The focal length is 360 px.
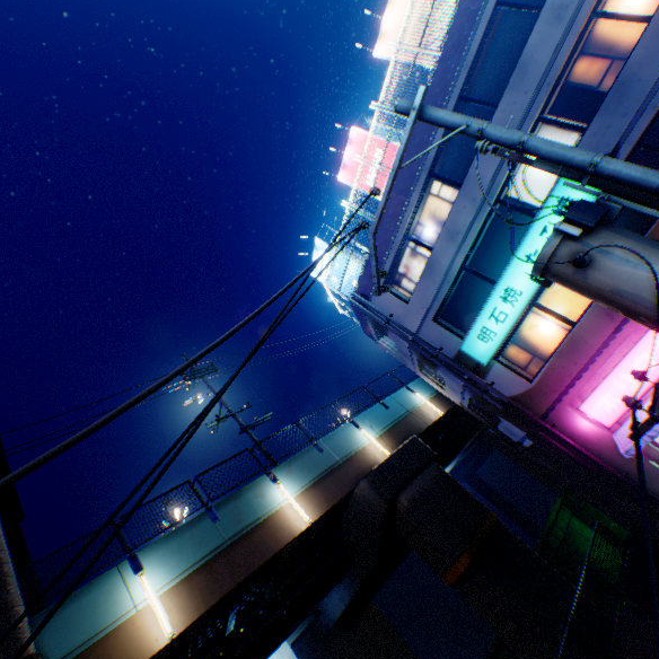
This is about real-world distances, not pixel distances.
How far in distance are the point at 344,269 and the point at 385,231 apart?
4423 mm

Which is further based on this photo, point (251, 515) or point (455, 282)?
point (455, 282)

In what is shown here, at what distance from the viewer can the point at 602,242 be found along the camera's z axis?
3.84 metres

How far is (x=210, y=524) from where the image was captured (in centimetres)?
1193

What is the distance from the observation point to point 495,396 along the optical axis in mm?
15077

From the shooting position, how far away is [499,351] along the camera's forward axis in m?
14.7

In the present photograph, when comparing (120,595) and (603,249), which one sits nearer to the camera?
(603,249)

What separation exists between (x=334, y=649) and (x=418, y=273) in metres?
20.1

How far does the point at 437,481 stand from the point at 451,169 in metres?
12.9

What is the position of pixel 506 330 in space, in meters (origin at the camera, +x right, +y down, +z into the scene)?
(6.88, 0.01, 14.13)

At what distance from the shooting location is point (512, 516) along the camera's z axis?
53670 millimetres

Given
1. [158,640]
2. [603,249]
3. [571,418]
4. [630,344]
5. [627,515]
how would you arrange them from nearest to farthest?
[603,249]
[158,640]
[630,344]
[571,418]
[627,515]

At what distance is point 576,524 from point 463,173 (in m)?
31.8

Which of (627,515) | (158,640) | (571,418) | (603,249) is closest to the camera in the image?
(603,249)

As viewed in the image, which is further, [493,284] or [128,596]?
[493,284]

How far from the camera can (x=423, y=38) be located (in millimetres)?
14102

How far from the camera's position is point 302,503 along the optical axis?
531 inches

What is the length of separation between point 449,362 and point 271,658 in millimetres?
15687

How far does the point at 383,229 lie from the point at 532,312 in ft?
23.9

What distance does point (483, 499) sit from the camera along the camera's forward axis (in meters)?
55.5

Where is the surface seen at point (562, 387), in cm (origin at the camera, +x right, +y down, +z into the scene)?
(854, 211, 1332)

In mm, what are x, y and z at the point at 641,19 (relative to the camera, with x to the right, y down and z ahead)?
(8601, -8533, 10079)

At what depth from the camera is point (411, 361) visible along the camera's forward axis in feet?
63.2
